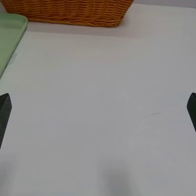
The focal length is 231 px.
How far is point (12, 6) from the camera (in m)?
0.434
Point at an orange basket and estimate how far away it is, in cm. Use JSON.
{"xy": [66, 3], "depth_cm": 41.1}
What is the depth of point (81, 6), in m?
0.416
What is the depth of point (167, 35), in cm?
43.9
